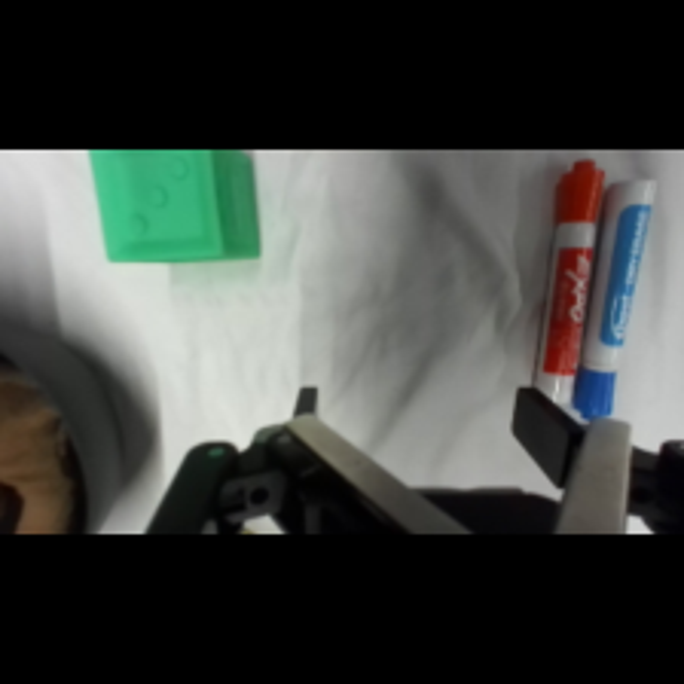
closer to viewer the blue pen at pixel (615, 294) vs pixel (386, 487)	pixel (386, 487)
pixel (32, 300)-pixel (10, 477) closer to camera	pixel (10, 477)
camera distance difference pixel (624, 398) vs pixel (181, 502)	5.2 inches
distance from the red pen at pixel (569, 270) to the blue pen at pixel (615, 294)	1.0 inches
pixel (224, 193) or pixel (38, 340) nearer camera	pixel (224, 193)
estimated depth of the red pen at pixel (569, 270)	7.5 inches
